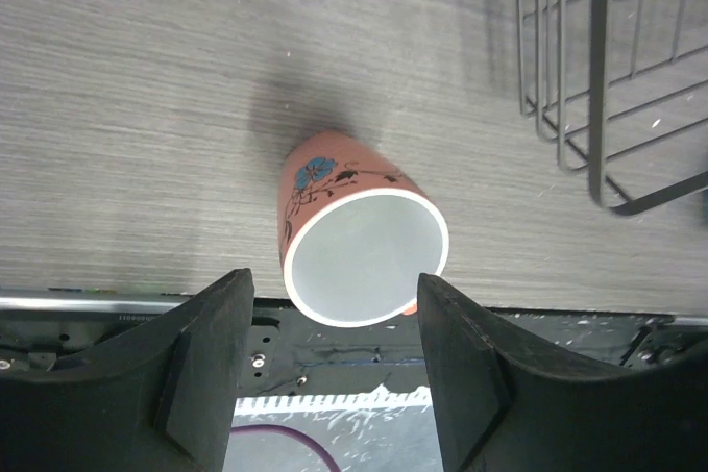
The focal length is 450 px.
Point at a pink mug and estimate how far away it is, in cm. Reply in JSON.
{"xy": [364, 229], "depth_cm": 25.7}
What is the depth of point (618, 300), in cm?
46.0
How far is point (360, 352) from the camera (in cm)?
40.2
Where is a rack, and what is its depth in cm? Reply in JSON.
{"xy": [704, 28], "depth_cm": 30.9}
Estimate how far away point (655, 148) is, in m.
0.36
